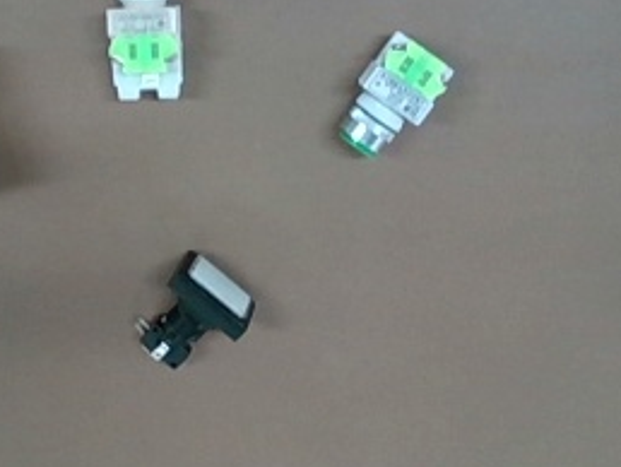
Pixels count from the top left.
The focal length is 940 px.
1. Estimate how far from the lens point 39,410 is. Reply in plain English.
I'd estimate 0.560 m.
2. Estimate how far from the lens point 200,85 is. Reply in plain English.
I'd estimate 0.511 m.
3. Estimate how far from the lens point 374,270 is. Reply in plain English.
I'd estimate 0.545 m.
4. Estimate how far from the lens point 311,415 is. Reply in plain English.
I'd estimate 0.568 m.
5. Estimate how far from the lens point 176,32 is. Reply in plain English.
I'd estimate 0.478 m.
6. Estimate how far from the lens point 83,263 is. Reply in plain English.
I'd estimate 0.536 m.
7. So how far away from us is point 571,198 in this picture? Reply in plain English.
Close to 0.539 m.
